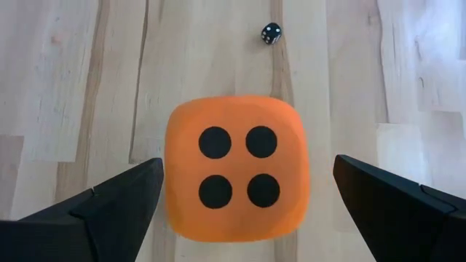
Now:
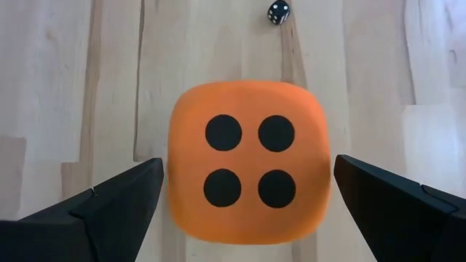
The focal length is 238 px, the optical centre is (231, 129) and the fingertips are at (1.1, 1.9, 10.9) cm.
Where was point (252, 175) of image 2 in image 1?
[241, 179]
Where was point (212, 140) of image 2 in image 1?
[205, 149]
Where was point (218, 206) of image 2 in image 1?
[211, 207]
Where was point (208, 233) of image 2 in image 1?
[202, 231]
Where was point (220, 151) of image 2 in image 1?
[213, 158]
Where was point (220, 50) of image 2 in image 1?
[216, 65]
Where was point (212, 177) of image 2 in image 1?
[206, 182]
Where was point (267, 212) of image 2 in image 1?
[255, 211]
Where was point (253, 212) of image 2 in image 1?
[243, 212]
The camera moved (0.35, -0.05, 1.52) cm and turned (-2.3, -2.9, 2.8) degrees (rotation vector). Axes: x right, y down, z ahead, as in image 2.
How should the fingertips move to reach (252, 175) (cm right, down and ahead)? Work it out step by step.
Match in image 1: (241, 179)
Lens distortion: small
Corrected for the turn = (241, 179) rotated by (2.3, 2.9, -2.8) degrees = (255, 168)
Disparity in y = 168 - 175 = -7 px, too small to triangulate
Depth ≈ 10.8 cm
Right of the camera = (x - centre x) × depth / focal length = (252 - 231) × 10.8 / 238 = 1.0 cm
Down from the camera = (y - centre y) × depth / focal length = (175 - 129) × 10.8 / 238 = 2.1 cm
From the fingertips = (right, down, depth) - fingertips = (1.0, 2.1, 10.8) - (1.1, 1.9, 10.9) = (-0.1, 0.2, -0.1) cm
Would closing now pinch that exact spot? yes
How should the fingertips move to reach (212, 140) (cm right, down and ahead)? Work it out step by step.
Match in image 1: (205, 149)
Lens distortion: small
Corrected for the turn = (205, 149) rotated by (2.3, 2.9, -2.8) degrees = (218, 140)
Disparity in x = 218 - 212 = 6 px, too small to triangulate
Depth ≈ 11.0 cm
Right of the camera = (x - centre x) × depth / focal length = (212 - 231) × 11.0 / 238 = -0.9 cm
Down from the camera = (y - centre y) × depth / focal length = (140 - 129) × 11.0 / 238 = 0.5 cm
From the fingertips = (right, down, depth) - fingertips = (-0.9, 0.5, 11.0) - (1.1, 1.9, 10.9) = (-2.0, -1.4, 0.1) cm
Would closing now pinch that exact spot? maybe
